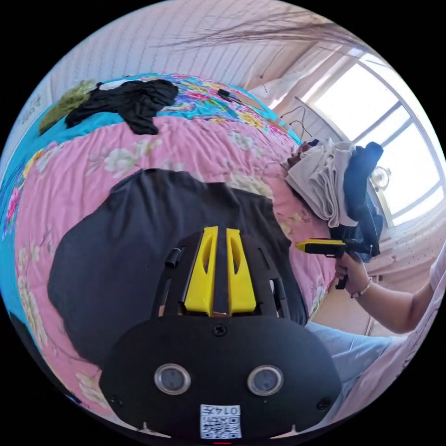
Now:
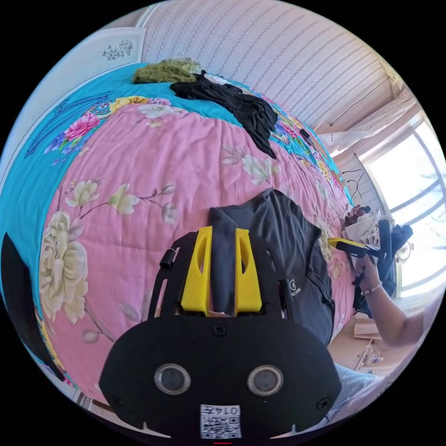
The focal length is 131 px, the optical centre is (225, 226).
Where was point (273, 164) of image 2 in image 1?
[150, 141]
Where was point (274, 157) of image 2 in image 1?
[156, 133]
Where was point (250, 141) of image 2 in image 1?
[126, 131]
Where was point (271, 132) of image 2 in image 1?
[165, 107]
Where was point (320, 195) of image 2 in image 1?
[238, 147]
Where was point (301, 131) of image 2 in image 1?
[219, 92]
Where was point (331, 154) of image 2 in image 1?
[270, 106]
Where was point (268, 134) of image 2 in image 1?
[154, 112]
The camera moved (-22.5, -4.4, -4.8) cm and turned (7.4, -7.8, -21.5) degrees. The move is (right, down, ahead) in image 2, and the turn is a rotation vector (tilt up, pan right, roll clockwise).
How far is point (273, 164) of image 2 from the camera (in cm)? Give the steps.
Same point in image 1: (150, 141)
Lens distortion: too large to triangulate
Depth ≈ 37.3 cm
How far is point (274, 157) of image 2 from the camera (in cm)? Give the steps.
Same point in image 1: (156, 133)
Lens distortion: too large to triangulate
Depth ≈ 39.3 cm
